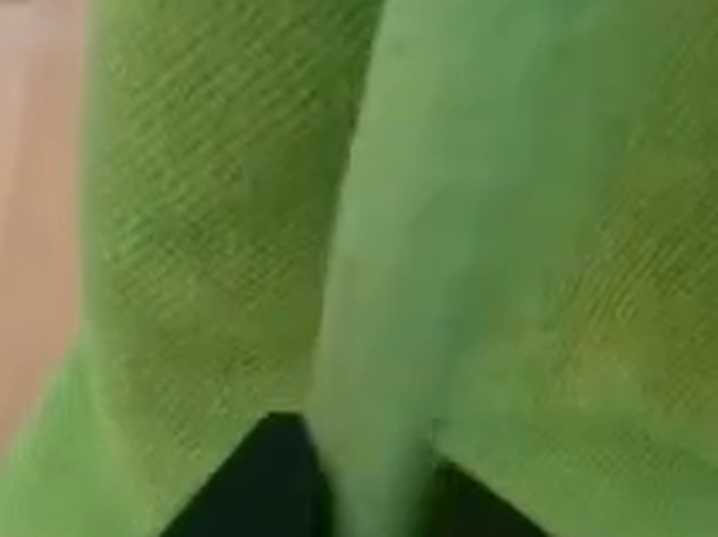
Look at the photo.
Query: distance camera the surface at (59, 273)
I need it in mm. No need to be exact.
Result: 274 mm
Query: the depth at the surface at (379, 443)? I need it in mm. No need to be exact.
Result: 94 mm
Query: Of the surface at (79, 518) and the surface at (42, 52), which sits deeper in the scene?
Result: The surface at (42, 52)
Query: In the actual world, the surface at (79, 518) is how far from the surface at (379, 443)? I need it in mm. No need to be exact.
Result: 144 mm
